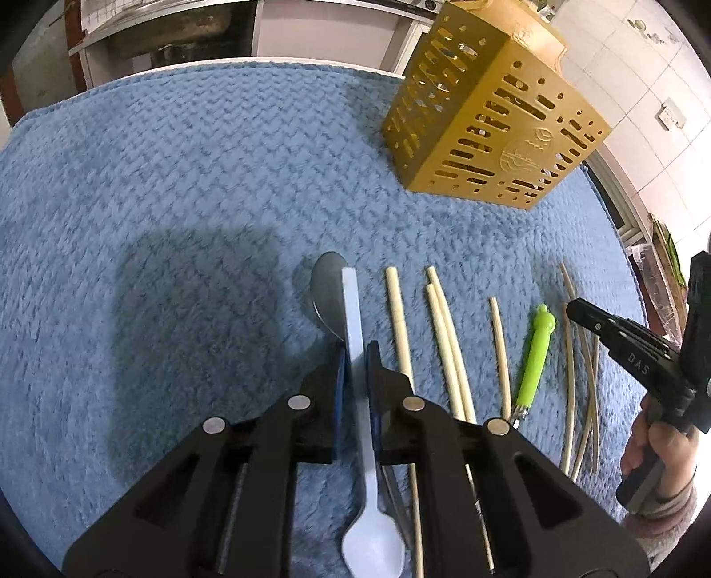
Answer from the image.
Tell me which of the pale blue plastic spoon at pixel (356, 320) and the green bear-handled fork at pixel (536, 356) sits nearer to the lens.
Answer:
The pale blue plastic spoon.
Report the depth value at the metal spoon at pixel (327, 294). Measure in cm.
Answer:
I'd estimate 13.7cm.
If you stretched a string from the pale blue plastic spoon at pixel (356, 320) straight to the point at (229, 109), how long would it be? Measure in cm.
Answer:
About 19.3cm.
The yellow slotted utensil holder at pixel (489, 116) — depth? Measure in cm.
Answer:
Roughly 12.3cm.
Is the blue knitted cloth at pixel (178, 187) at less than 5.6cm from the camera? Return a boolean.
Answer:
False
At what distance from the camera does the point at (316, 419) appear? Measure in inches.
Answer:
2.8in.
